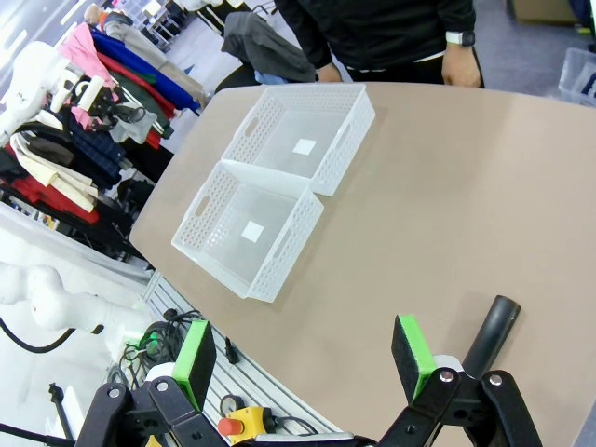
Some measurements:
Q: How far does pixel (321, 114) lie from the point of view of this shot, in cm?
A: 70.9 cm
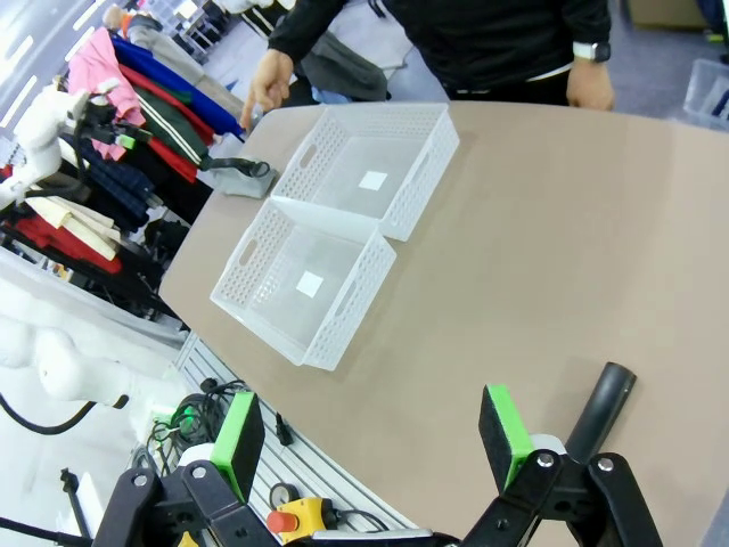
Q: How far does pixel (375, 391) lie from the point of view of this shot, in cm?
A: 52.3 cm
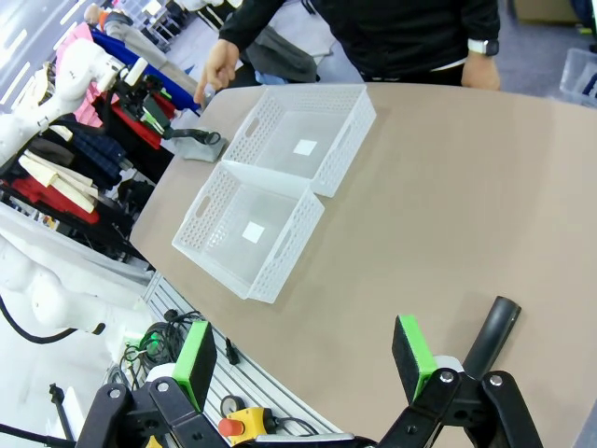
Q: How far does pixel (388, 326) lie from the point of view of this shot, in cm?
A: 44.3 cm
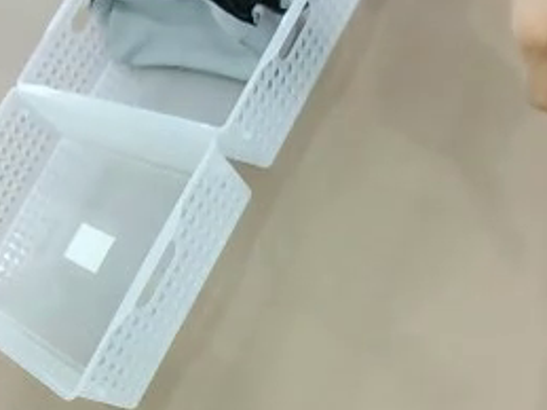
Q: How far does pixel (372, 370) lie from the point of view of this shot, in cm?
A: 48.1 cm
